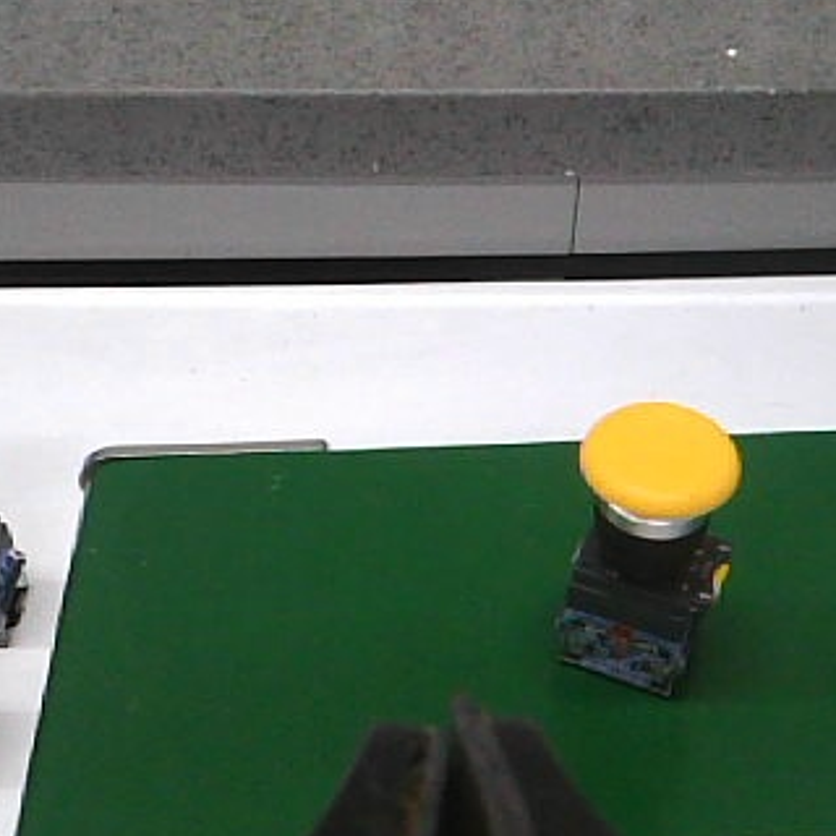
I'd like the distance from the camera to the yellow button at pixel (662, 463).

The depth is 301 mm.

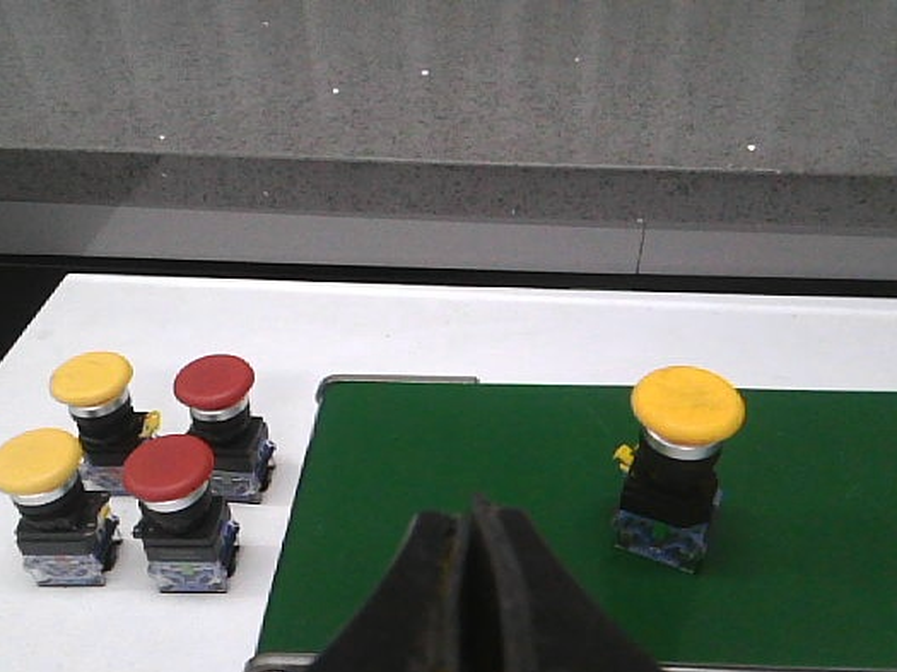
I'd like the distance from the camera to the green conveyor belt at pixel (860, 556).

The depth is 331 mm.

